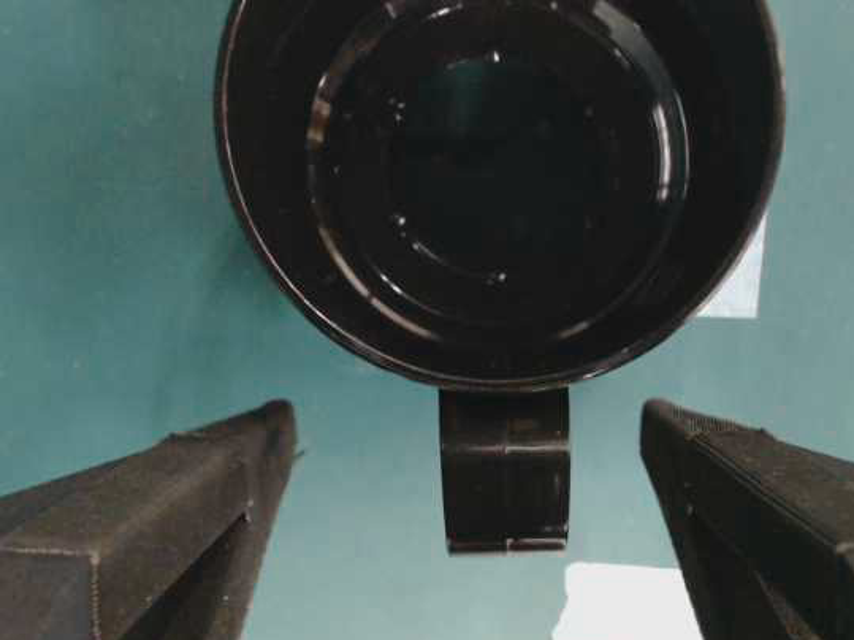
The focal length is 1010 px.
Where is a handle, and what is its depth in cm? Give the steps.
Location: (504, 444)
Edge pixels: (504, 397), (506, 552)
Size in pixels = √((506 − 504)² + (552 − 397)²) = 155 px
Physical size ≈ 2.0 cm
Depth = focal length × physical size ÷ size in pixels = 1010 × 2.0 ÷ 155 = 13.0 cm
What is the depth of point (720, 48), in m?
0.14
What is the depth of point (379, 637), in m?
0.19
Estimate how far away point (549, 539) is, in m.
0.13
